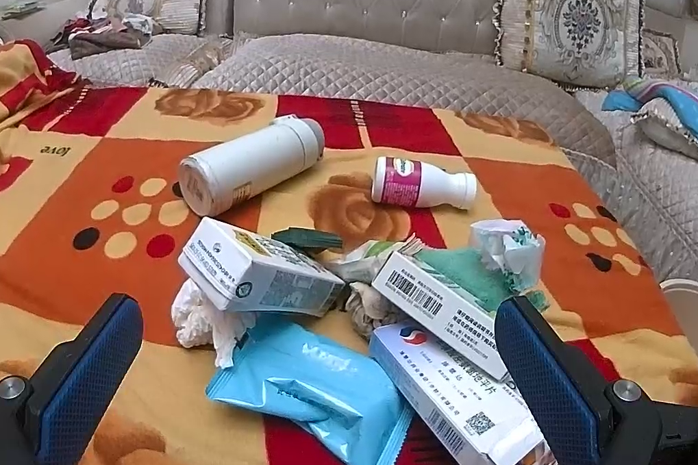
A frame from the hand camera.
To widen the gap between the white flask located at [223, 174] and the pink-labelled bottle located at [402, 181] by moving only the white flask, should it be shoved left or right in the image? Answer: left
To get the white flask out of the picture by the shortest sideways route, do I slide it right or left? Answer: left
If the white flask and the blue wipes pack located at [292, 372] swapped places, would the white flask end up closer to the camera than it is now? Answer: yes
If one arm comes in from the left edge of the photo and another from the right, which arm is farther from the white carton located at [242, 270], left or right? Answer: right
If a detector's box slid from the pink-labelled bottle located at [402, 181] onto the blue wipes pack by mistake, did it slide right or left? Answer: left
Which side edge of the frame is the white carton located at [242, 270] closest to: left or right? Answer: left
